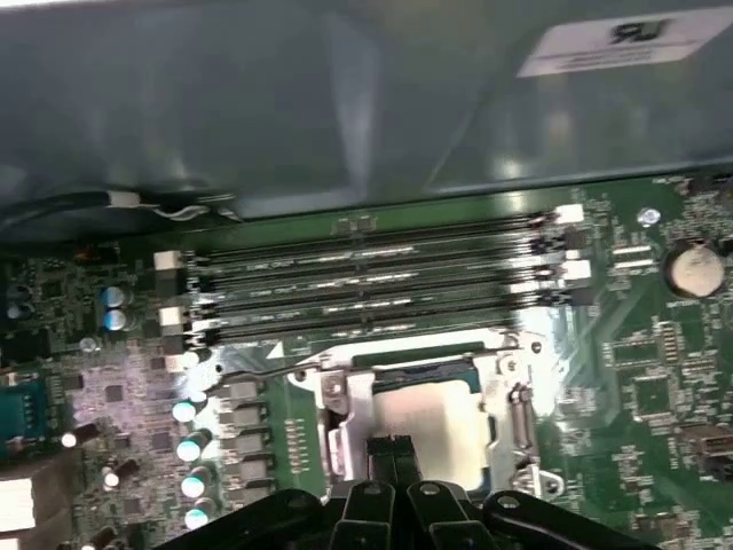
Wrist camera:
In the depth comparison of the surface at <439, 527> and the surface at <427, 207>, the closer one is the surface at <439, 527>.
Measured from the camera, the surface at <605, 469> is 0.18 meters away.
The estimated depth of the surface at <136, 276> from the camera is 0.18 meters.
